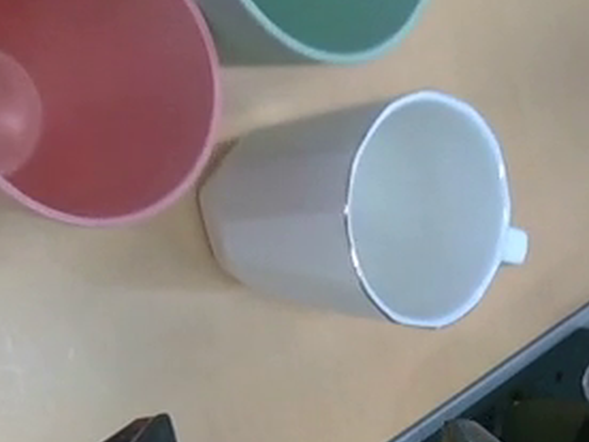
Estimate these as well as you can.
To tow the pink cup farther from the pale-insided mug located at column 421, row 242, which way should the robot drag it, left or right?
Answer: left
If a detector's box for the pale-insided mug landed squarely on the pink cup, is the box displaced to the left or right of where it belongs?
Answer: left
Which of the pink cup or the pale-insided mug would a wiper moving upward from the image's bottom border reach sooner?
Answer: the pale-insided mug
